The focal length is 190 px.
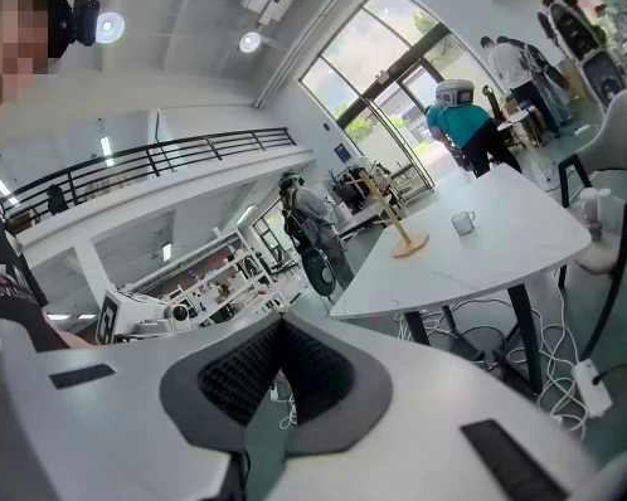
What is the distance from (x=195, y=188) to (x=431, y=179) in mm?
4754

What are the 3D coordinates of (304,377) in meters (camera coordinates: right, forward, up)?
(-0.003, 0.095, -0.068)

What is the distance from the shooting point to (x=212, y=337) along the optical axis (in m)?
0.080

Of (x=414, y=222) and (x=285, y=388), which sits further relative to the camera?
(x=285, y=388)

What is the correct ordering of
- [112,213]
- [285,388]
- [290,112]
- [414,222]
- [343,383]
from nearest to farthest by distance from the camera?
[343,383], [414,222], [285,388], [112,213], [290,112]

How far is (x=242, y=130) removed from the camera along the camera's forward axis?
389.3 cm

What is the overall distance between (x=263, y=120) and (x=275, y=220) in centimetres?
298.8

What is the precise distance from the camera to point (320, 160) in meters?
4.903

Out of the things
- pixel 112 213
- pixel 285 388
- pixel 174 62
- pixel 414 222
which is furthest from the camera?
pixel 174 62

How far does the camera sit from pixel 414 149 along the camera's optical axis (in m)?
3.867

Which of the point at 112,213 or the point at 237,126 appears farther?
the point at 237,126

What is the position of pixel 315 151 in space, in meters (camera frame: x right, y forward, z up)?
(0.106, 4.830, 2.708)

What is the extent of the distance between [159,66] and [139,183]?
334.7 cm

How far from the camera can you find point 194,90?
3024 mm

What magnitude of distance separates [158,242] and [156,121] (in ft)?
8.686

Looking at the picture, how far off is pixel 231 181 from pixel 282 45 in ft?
12.132

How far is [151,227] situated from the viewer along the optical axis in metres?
2.796

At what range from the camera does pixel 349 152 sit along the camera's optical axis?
444.6 centimetres

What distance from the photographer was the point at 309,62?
3521 mm

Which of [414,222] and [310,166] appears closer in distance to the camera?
[414,222]

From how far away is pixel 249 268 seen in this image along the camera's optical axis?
3421 millimetres

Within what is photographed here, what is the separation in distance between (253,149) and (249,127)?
0.828 meters

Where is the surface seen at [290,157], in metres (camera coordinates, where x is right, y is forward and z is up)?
(-0.547, 4.397, 2.318)
